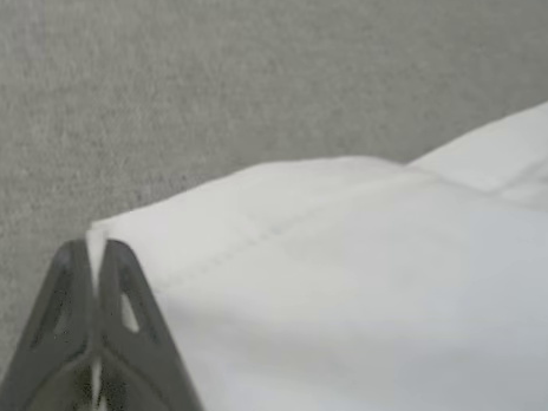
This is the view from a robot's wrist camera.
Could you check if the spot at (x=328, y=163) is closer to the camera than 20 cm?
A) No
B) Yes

B

